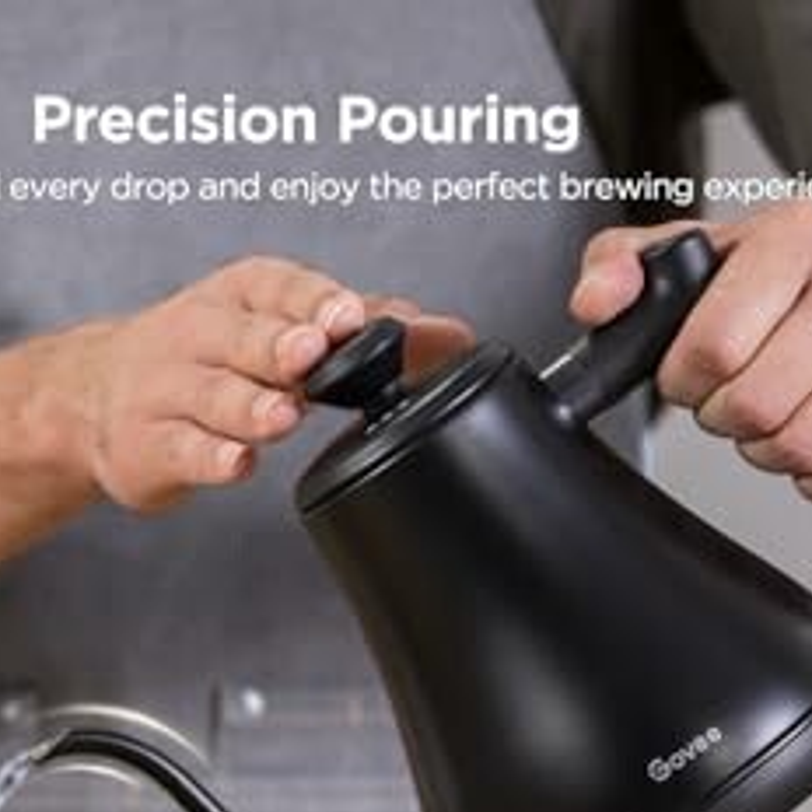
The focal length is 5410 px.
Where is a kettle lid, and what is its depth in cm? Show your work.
Pixel: (386, 404)
Edge pixels: (299, 481), (498, 344)
Span in the image = √((498 - 299)² + (481 - 344)²) = 242 px
Actual span ≈ 7.6 cm
Depth = focal length · actual span / span in the image = 5410 · 7.6 / 242 = 169.9 cm
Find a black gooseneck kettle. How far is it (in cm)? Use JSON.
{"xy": [554, 638], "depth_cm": 170.3}
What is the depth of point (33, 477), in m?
1.971
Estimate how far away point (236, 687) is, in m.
2.124
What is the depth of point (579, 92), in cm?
217.8
